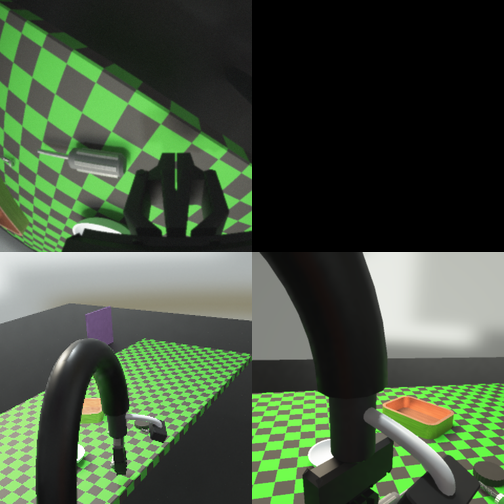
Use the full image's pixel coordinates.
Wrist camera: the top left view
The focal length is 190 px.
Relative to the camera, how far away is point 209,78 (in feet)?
2.853

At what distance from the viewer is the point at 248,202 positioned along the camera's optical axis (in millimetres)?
169

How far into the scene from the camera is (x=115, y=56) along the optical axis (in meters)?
0.956

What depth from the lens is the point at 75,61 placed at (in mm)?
147

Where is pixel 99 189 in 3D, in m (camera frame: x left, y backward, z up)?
(0.033, -0.210, -0.073)

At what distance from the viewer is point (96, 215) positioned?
0.789ft

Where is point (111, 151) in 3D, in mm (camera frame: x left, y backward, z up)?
(14, -178, -24)

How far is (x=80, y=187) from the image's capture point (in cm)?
21.8

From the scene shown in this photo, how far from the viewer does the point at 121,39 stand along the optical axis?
90.6cm

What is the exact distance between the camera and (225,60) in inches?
31.60

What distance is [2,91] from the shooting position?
0.187 meters
